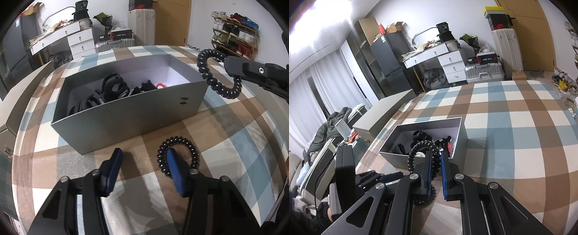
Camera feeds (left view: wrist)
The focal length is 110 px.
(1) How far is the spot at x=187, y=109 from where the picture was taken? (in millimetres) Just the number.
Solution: 143
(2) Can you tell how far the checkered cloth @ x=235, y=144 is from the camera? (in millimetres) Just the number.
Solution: 130
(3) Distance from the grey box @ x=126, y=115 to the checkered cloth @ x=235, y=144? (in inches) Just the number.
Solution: 6.6
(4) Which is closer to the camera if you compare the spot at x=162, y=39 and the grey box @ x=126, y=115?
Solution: grey box @ x=126, y=115
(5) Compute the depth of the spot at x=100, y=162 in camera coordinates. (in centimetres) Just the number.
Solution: 11.9
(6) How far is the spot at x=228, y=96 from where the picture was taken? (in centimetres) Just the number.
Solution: 7.0
